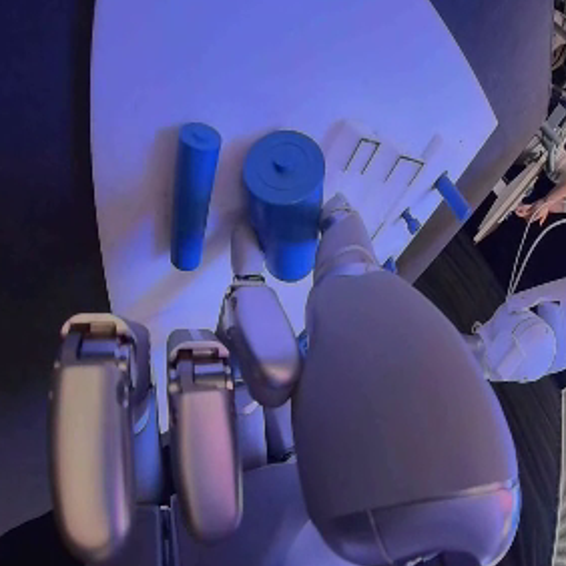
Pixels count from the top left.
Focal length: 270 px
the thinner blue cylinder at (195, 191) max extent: 0.050m
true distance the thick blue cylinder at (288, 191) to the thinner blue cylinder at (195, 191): 0.034m
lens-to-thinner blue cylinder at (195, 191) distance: 0.085m
